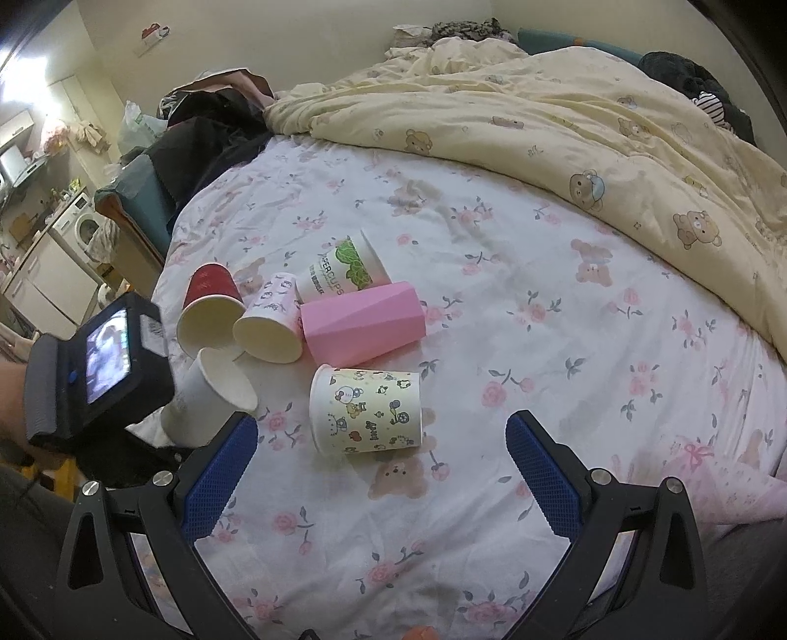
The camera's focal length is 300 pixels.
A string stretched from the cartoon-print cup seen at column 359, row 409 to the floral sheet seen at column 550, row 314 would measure 19 cm.
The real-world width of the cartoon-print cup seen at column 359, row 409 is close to 7 cm.
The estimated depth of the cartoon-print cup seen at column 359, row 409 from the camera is 19 cm.
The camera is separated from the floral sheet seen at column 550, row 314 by 25 cm.
